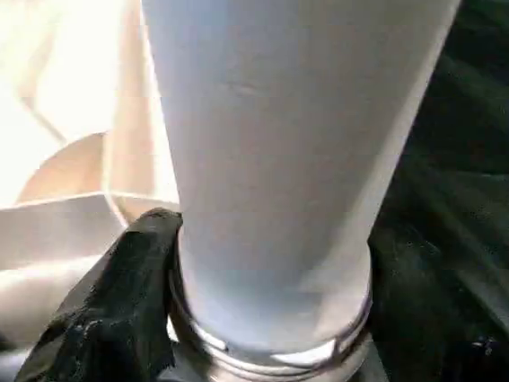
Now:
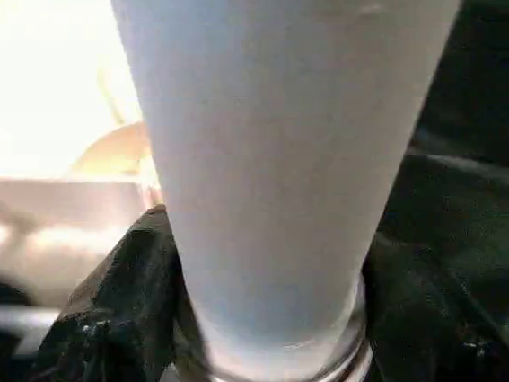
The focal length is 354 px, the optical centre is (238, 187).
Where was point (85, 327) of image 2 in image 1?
on the gripper
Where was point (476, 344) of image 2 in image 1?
on the gripper
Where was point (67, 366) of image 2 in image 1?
on the gripper
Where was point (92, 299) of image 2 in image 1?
on the gripper
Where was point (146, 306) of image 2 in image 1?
on the gripper
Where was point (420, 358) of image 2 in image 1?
on the gripper
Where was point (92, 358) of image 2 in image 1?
on the gripper
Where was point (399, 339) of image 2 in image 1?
on the gripper
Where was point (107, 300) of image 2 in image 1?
on the gripper
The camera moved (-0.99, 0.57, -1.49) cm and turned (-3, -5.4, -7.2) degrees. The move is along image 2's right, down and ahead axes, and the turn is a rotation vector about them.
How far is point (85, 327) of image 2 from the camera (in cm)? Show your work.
Match in image 1: it moves with the camera, so can't triangulate
Depth ≈ 5.6 cm
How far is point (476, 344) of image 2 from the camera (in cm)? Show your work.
Match in image 1: it moves with the camera, so can't triangulate
Depth ≈ 5.8 cm
